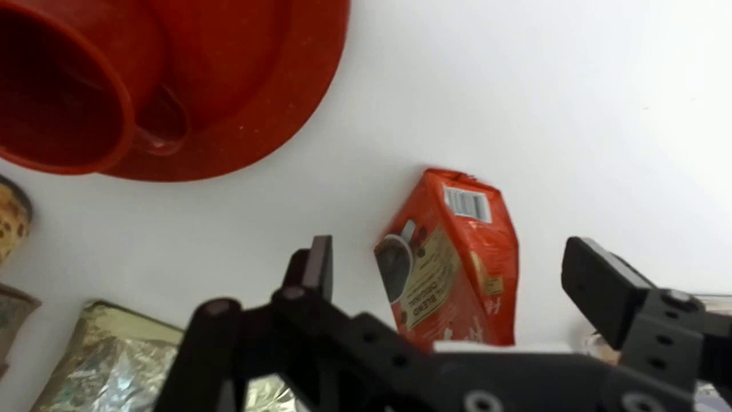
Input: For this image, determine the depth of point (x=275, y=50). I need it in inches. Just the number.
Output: 10.3
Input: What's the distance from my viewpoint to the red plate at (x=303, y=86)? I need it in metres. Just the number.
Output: 0.274
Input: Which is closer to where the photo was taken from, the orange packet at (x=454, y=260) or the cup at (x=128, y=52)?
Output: cup
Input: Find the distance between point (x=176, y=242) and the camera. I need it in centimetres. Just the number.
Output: 36.7
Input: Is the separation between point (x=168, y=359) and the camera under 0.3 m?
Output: No.
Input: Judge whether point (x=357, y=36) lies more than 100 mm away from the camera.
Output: Yes.
